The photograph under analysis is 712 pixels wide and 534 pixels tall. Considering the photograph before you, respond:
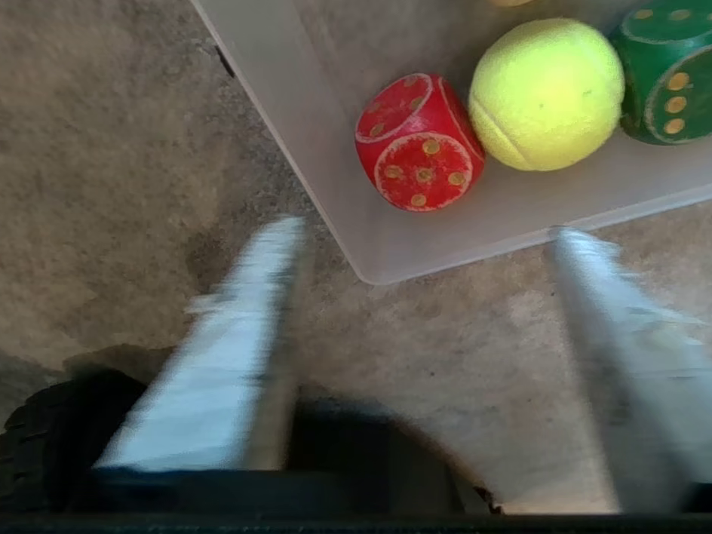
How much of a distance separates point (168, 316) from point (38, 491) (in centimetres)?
14.6

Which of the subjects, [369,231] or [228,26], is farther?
[369,231]

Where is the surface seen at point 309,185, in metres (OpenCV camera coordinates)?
(-0.019, -0.032, 0.199)

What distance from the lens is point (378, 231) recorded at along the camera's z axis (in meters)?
0.258

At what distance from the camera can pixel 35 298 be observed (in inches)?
14.90

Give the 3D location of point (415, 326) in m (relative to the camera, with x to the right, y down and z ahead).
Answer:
(0.049, 0.050, 0.400)

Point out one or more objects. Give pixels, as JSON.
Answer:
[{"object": "clear box", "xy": [433, 245]}]

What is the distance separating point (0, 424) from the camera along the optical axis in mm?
523

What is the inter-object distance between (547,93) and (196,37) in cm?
16.6

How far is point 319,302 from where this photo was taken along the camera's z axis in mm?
380

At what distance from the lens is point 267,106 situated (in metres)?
0.181

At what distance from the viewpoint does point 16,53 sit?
24.8 cm

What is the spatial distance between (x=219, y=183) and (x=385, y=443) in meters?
0.289

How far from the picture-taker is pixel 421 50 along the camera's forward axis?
0.241m

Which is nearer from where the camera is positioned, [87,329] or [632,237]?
[632,237]

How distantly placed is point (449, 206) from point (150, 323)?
26.8cm

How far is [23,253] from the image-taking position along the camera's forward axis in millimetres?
345
